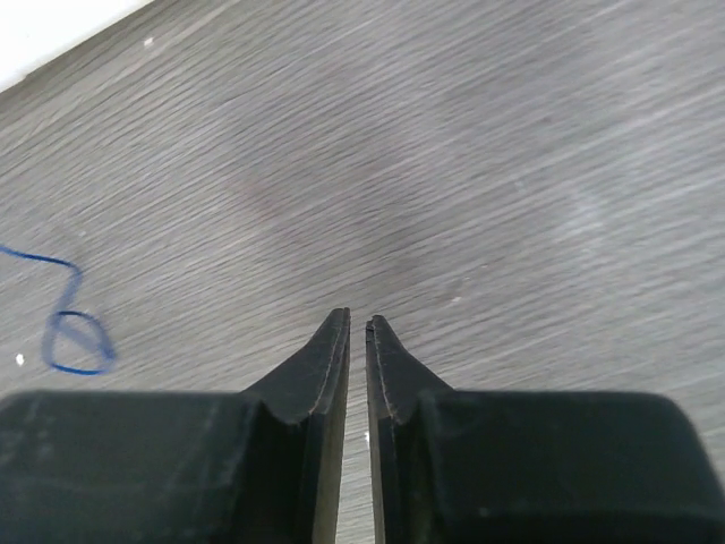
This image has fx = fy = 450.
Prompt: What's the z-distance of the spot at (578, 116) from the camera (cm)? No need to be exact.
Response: 16 centimetres

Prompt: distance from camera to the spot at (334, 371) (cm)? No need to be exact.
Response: 10 centimetres

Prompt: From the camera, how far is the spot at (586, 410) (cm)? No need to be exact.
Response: 3 centimetres

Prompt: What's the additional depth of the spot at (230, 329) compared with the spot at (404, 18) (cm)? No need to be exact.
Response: 4 centimetres

